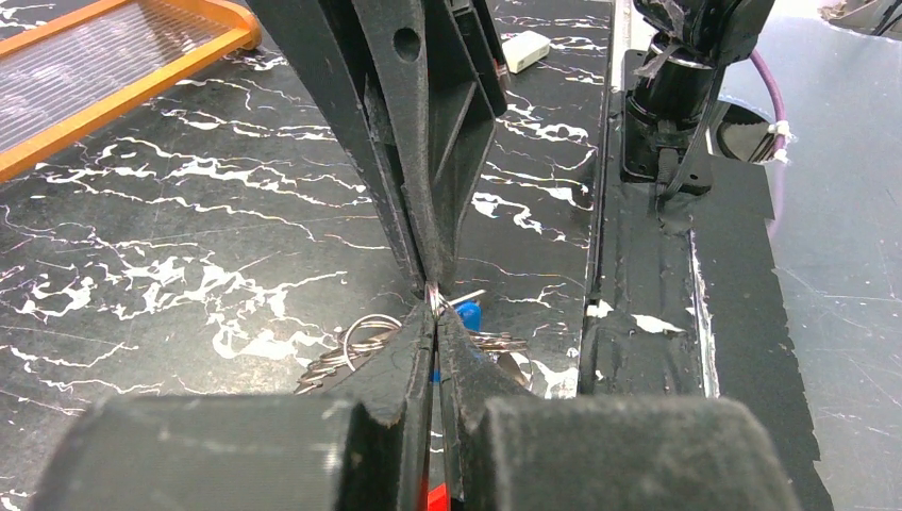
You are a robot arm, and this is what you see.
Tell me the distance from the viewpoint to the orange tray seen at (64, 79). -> That's 41.7 centimetres.
